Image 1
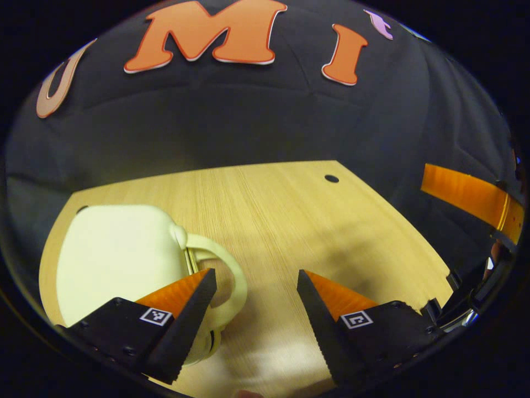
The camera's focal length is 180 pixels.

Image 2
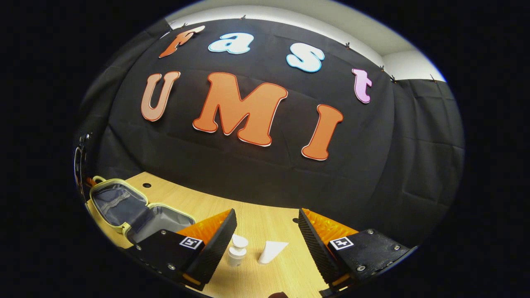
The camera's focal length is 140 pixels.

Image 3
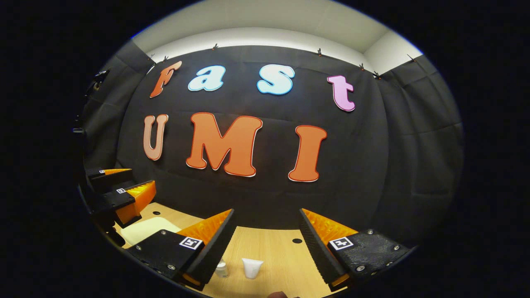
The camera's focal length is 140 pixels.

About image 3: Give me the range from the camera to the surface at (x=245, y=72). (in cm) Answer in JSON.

{"answer_cm": 58.1}

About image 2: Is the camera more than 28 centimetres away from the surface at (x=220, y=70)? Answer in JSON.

{"answer": true}

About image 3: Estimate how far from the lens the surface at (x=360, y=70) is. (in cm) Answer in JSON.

{"answer_cm": 60.8}

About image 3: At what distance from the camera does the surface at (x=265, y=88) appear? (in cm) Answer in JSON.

{"answer_cm": 58.6}

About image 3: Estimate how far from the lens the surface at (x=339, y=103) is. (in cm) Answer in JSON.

{"answer_cm": 60.4}

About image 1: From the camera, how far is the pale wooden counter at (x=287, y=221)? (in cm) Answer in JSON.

{"answer_cm": 33.8}

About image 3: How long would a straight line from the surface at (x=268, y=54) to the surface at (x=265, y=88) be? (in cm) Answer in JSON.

{"answer_cm": 30.8}

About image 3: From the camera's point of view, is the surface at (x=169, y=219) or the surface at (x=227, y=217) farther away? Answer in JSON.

{"answer": "surface at (x=169, y=219)"}

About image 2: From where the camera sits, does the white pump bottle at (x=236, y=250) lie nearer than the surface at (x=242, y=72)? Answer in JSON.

{"answer": true}

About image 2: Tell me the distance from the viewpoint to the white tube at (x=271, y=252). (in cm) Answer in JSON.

{"answer_cm": 25.4}

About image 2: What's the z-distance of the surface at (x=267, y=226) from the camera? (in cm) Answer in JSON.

{"answer_cm": 51.8}

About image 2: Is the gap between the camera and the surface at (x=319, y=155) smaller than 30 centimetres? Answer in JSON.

{"answer": false}

